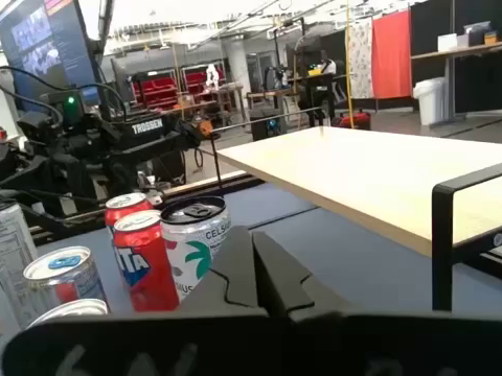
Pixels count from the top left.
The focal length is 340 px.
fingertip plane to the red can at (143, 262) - 216 mm.
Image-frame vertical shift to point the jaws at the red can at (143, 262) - Down.
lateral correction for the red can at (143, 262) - Left.
